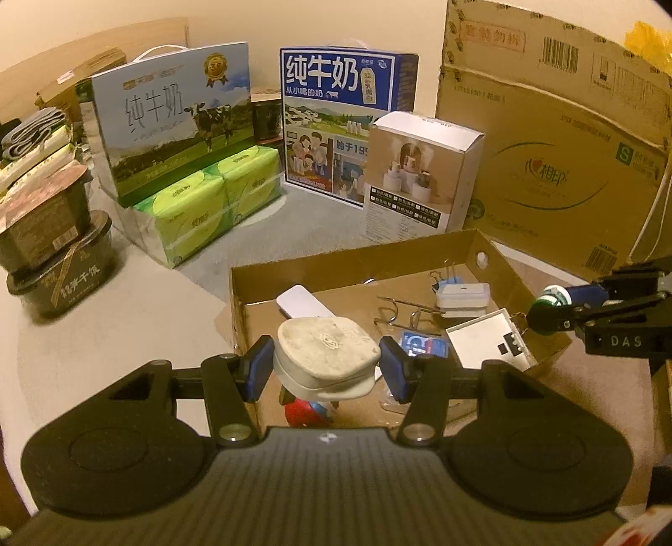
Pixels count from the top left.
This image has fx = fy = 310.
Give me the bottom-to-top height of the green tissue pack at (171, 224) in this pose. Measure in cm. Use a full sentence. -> The green tissue pack at (171, 224) rises 9.5 cm from the table.
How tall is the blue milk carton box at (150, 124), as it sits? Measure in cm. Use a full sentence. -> In this pose, the height of the blue milk carton box at (150, 124) is 28.3 cm.
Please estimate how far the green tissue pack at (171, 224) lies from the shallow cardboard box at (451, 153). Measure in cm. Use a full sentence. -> The straight-line distance between the green tissue pack at (171, 224) and the shallow cardboard box at (451, 153) is 36.9 cm.
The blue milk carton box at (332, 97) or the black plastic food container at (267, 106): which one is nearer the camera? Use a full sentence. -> Measured from the camera, the closer of the blue milk carton box at (332, 97) and the black plastic food container at (267, 106) is the blue milk carton box.
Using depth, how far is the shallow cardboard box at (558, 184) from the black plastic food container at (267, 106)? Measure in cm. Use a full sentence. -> In the real scene, the shallow cardboard box at (558, 184) and the black plastic food container at (267, 106) are separated by 53.1 cm, point to point.
